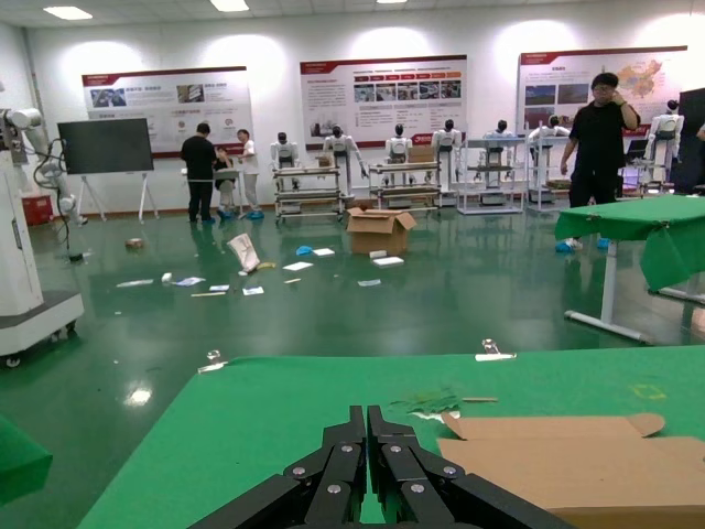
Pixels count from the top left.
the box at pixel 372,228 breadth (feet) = 1.3
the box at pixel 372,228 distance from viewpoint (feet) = 13.6
